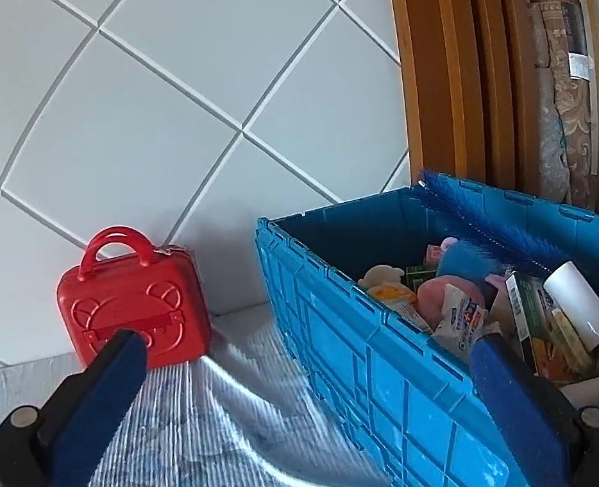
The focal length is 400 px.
pixel (279, 409) compared to the blue plastic crate seen at (391, 382), nearer	The blue plastic crate seen at (391, 382)
red toy suitcase (x, y)	(136, 299)
distance pixel (240, 97) to pixel (413, 280)	0.57 metres
blue feather duster (x, y)	(473, 228)
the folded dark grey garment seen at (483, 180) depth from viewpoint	No folded dark grey garment in this image
